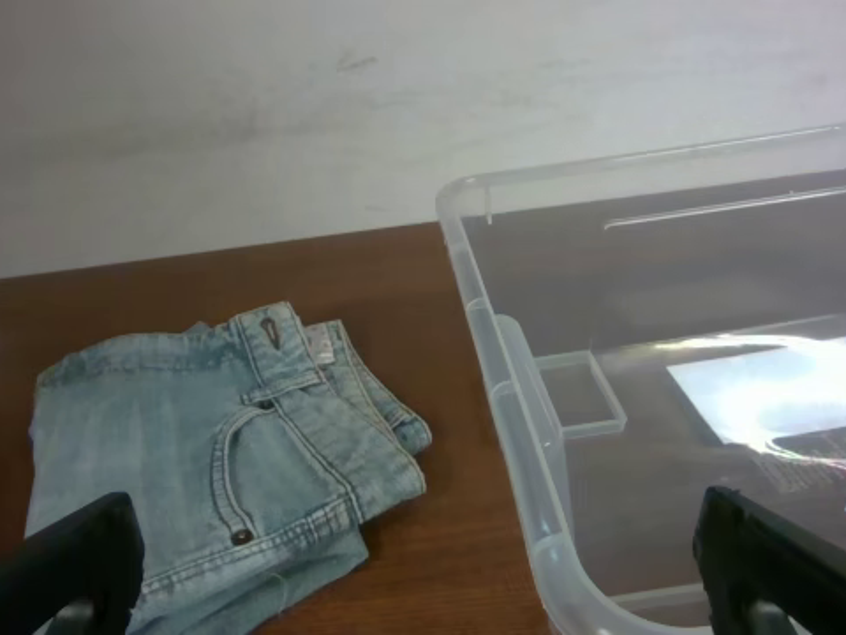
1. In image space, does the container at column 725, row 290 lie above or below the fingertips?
Above.
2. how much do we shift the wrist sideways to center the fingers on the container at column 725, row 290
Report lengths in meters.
Right by 0.202 meters.
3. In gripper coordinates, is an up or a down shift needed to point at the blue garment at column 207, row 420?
Down.
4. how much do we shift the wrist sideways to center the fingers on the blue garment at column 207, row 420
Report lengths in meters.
Left by 0.129 meters.
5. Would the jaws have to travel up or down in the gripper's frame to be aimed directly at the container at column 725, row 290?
Down.
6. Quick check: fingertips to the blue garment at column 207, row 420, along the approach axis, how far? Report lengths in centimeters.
About 21.0 centimeters.
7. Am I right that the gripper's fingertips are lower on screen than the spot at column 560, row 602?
No.
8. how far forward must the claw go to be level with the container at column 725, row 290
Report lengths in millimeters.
About 280 millimeters.
